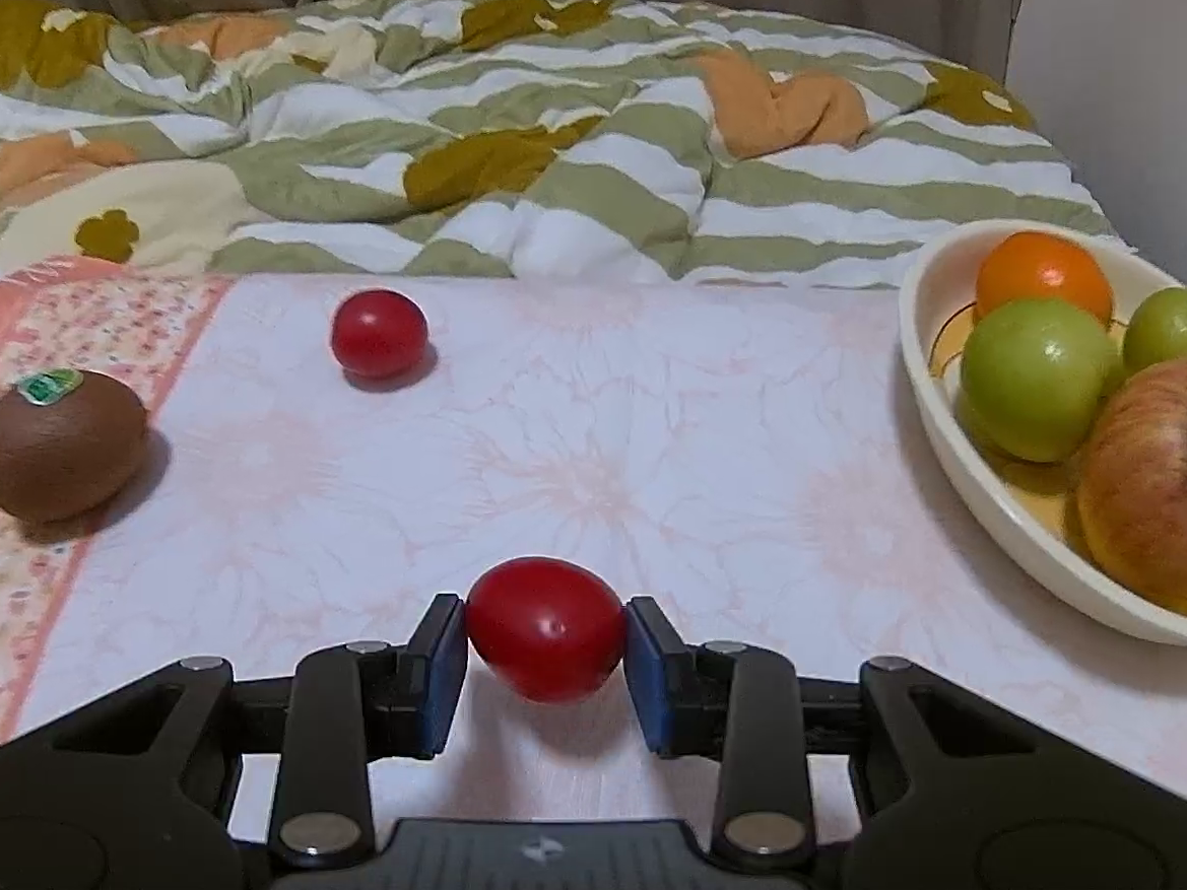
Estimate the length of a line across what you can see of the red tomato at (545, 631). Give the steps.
Physical size ≈ 2.6 cm
Endpoints: (545, 558), (545, 701)
Size in pixels = 701 − 558 = 143 px
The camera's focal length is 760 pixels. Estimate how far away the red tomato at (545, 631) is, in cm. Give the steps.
Depth = focal length × physical size / size in pixels = 760 × 2.6 / 143 = 13.8 cm
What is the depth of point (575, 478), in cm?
22.7
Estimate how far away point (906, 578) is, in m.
0.199
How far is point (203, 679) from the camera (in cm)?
8.6
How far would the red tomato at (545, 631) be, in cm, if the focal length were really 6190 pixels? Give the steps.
Depth = focal length × physical size / size in pixels = 6190 × 2.6 / 143 = 112.5 cm
